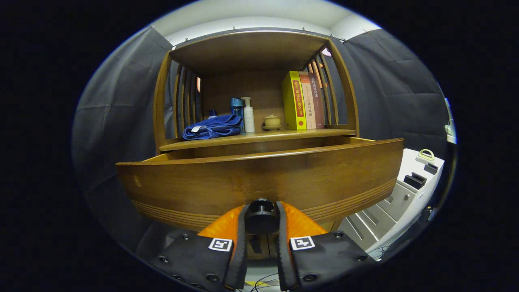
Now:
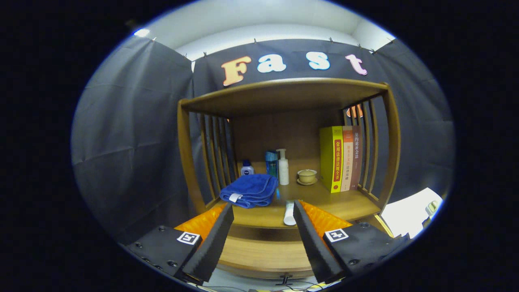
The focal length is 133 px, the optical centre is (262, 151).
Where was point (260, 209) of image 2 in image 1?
[222, 137]
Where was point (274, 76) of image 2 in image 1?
hidden
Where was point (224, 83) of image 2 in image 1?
hidden
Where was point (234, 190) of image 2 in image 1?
[198, 124]
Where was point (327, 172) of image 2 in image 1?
[291, 118]
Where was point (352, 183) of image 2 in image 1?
[317, 121]
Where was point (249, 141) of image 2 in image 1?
[217, 96]
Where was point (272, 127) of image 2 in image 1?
[238, 83]
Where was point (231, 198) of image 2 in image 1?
[193, 129]
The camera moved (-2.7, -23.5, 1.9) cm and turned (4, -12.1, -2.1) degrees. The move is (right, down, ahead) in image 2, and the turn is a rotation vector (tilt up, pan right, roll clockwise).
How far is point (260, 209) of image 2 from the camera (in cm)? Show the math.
Same point in image 1: (222, 137)
Lens distortion: too large to triangulate
Depth ≈ 38.8 cm
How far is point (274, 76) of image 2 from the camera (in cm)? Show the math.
Same point in image 1: hidden, so can't triangulate
Depth ≈ 90.9 cm
